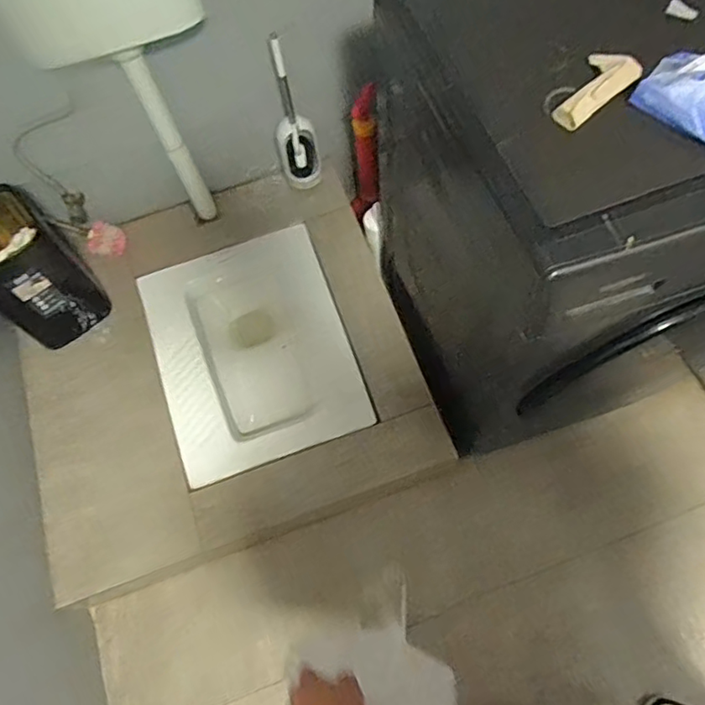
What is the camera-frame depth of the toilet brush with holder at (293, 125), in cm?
141.5
